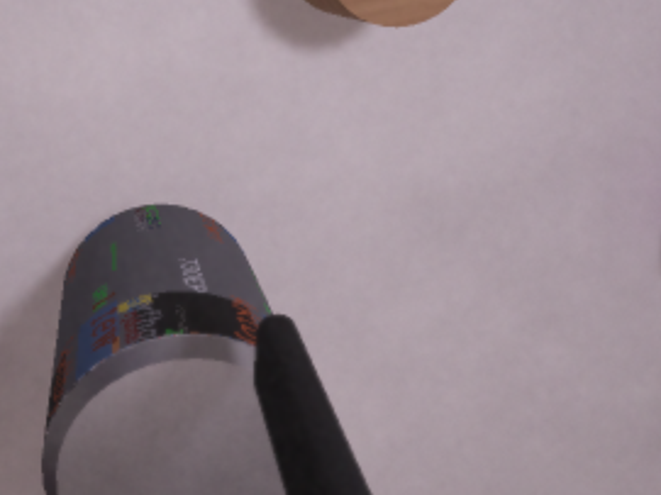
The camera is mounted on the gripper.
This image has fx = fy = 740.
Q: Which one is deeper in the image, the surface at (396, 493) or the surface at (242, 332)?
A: surface at (396, 493)
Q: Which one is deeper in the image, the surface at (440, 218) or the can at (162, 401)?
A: surface at (440, 218)
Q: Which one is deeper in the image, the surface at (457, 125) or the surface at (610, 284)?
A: surface at (610, 284)
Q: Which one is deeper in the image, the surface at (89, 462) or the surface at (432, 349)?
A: surface at (432, 349)
